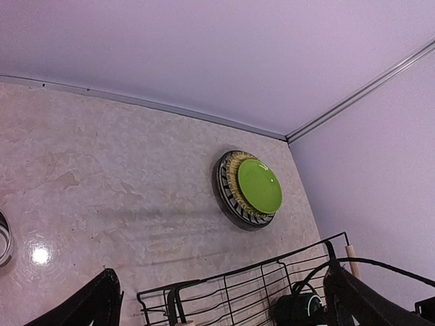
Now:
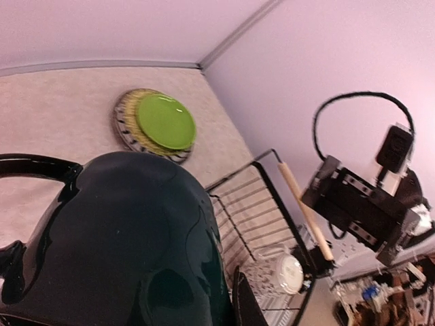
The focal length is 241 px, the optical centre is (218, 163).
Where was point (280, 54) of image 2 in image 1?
[361, 142]
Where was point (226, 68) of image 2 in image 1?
[311, 146]
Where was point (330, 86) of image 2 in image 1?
[400, 179]
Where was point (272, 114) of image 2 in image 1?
[344, 197]
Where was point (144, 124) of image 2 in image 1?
[241, 184]
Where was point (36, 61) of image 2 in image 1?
[155, 99]
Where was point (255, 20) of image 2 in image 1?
[344, 106]
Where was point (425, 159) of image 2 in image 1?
out of view
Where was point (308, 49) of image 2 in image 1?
[387, 141]
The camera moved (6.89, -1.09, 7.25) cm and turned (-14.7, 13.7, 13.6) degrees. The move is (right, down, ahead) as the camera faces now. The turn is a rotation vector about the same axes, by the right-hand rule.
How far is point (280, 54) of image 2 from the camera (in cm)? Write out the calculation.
Same point in image 1: (361, 142)
Lens distortion: too large to triangulate
Estimated depth ~ 73.9 cm
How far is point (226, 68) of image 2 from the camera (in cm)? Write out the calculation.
Same point in image 1: (311, 146)
Lens distortion: too large to triangulate
Estimated depth ~ 86.1 cm
